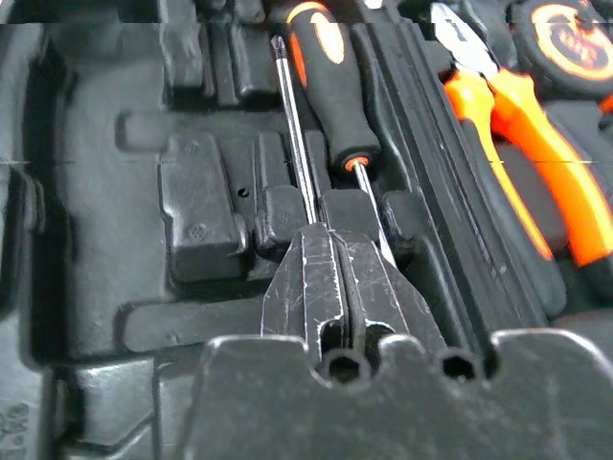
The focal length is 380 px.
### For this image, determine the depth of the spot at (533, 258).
Maybe 12.4 centimeters.

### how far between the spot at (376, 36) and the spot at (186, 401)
They're about 15.0 centimeters apart.

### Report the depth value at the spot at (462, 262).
11.6 centimeters from the camera.

